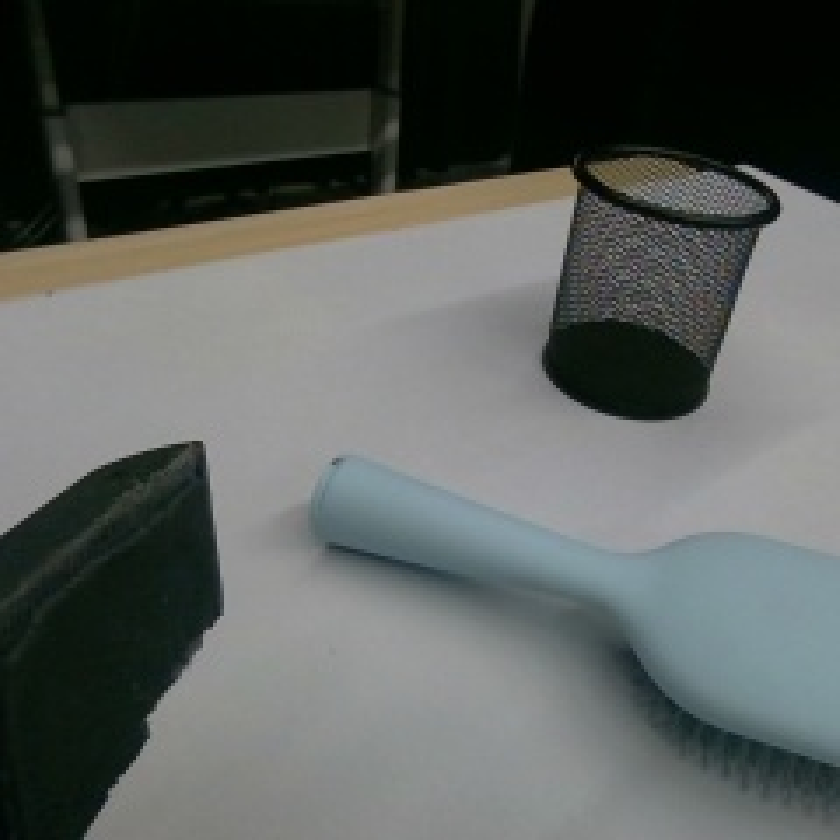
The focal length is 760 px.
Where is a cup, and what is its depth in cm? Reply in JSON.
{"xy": [659, 278], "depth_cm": 30.7}
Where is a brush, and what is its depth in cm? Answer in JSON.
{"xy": [754, 649], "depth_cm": 20.0}
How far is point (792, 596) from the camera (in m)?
0.22
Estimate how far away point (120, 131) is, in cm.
153.2
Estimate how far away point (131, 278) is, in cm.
38.4
